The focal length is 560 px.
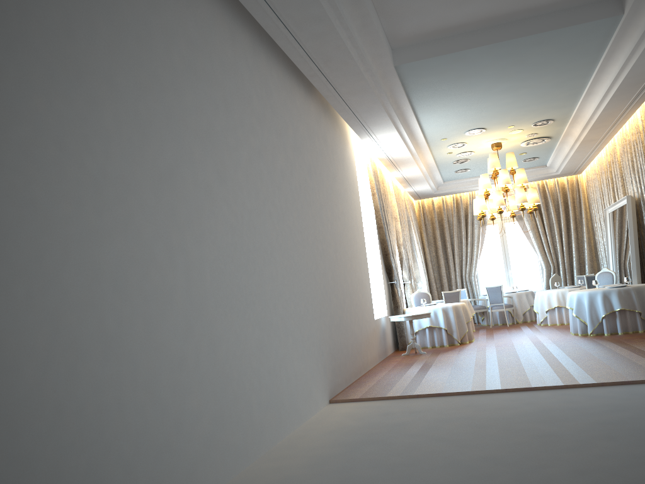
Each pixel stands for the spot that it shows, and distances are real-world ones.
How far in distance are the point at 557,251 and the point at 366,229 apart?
25.4 ft

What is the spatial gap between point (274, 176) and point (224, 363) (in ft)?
7.89

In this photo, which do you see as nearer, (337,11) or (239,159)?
(239,159)

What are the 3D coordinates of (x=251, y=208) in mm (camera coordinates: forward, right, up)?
(5326, -682, 315)

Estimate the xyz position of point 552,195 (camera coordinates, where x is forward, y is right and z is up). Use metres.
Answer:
(16.96, 6.97, 1.42)

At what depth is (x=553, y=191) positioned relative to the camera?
17.0 m

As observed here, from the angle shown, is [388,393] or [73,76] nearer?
[73,76]

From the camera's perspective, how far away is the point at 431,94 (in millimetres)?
9034

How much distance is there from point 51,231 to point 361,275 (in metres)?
7.17

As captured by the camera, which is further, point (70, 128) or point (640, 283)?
point (640, 283)

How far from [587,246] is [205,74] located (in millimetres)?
14589

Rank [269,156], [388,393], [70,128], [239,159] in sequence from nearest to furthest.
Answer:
[70,128], [239,159], [269,156], [388,393]

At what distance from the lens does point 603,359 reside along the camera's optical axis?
756cm

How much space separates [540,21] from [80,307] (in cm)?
676

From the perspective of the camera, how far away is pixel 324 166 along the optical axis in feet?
27.1

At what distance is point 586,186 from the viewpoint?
1661 cm

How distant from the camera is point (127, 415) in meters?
3.16

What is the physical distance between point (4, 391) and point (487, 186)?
11.2 meters

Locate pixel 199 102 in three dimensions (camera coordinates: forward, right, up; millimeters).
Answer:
(4597, -1008, 1148)

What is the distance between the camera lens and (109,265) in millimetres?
3200

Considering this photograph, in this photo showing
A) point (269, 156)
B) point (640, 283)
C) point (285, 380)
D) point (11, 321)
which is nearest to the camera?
point (11, 321)

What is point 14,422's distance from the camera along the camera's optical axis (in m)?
2.43

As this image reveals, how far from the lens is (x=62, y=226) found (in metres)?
2.88
